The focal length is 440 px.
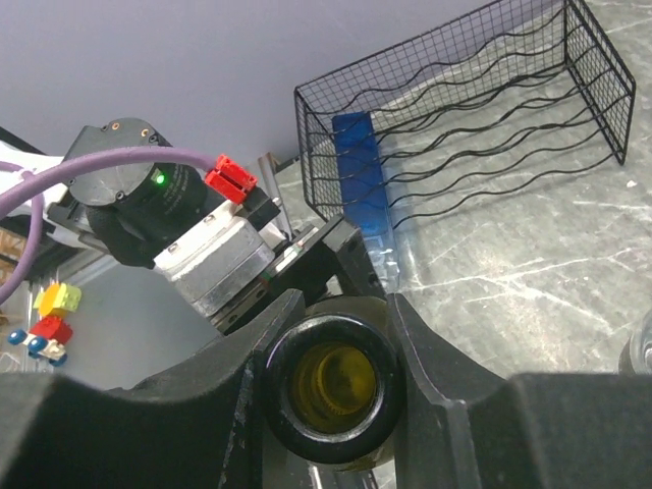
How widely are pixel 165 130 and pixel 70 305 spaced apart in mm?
396

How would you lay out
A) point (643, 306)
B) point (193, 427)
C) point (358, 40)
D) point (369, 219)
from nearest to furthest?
point (193, 427)
point (643, 306)
point (369, 219)
point (358, 40)

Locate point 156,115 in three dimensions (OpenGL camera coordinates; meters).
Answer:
(-0.253, 0.194, -0.682)

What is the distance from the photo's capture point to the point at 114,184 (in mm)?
247

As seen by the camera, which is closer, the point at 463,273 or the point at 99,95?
the point at 463,273

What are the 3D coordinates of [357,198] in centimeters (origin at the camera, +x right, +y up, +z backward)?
(4.4, 6.5, -61.6)

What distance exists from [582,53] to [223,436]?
0.732 meters

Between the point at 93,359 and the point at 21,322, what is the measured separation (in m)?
0.238

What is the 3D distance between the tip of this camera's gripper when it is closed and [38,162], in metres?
0.373

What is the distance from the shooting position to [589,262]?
497 mm

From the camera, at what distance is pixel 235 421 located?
0.231 ft

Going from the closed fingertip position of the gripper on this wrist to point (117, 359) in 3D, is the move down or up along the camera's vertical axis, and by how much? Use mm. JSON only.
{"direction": "down", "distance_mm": 173}

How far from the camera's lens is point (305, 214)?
2.357 feet

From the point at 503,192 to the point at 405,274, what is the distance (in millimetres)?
173

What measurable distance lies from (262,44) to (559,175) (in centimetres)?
45.1

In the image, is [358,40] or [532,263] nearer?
[532,263]

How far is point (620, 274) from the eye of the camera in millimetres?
476

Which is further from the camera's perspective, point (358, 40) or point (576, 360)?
point (358, 40)

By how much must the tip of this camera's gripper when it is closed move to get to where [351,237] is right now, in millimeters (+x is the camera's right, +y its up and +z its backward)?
(9, 22, -106)

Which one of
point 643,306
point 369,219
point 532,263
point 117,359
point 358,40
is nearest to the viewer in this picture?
point 643,306

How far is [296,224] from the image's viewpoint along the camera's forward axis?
71.8cm

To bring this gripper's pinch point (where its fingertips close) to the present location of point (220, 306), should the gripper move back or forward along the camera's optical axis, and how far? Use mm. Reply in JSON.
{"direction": "forward", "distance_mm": 61}

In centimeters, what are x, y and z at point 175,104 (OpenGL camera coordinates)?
(-22.3, 20.9, -67.6)

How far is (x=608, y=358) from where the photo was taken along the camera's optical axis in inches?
17.69

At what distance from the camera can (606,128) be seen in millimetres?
553

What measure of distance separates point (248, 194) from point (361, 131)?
484 mm

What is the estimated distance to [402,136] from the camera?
69.7 centimetres
